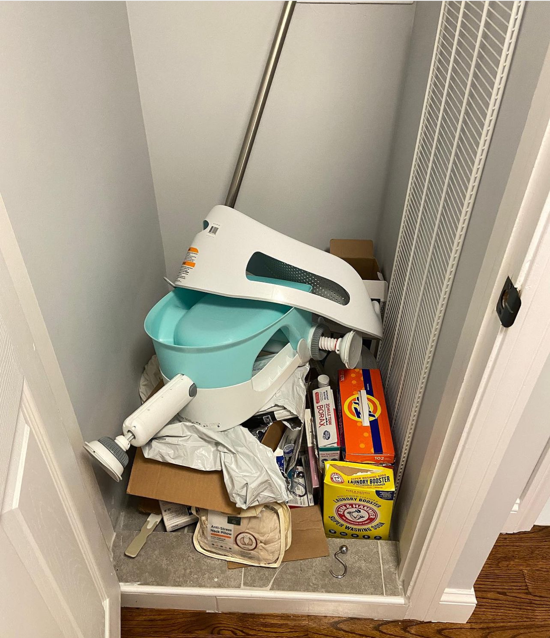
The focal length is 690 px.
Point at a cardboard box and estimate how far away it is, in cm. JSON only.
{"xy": [189, 479], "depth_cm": 169.9}
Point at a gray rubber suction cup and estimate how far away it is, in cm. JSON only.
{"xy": [108, 456], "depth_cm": 151.7}
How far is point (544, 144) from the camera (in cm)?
107.1
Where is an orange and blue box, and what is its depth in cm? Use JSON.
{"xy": [360, 423], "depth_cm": 178.5}
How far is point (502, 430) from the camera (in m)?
1.324
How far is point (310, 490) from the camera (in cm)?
185.0
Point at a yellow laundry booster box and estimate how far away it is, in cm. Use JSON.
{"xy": [357, 500], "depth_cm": 172.6}
